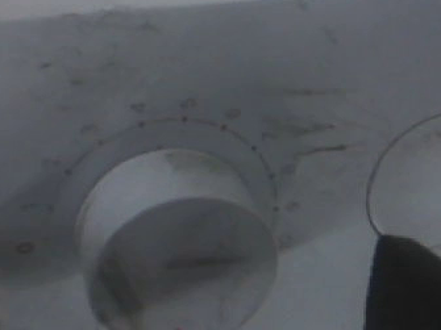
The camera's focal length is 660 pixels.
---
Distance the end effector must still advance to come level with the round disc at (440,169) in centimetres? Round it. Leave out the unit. 3
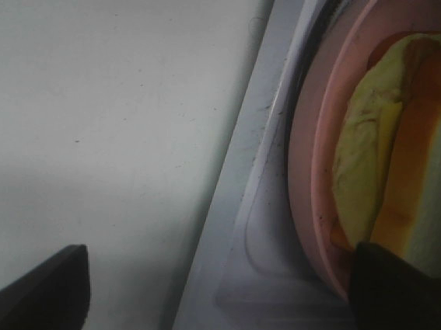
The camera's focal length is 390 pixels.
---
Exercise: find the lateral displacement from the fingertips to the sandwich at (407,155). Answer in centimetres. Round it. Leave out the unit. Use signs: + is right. 11
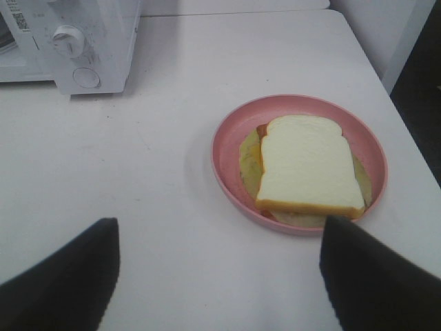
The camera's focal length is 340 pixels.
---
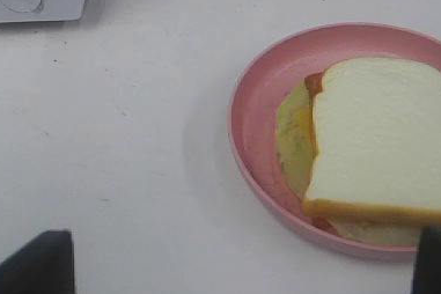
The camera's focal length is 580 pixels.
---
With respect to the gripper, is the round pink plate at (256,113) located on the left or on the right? right
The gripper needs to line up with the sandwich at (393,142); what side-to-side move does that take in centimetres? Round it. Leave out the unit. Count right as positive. 10
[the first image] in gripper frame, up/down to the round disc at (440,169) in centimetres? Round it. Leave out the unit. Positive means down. -1
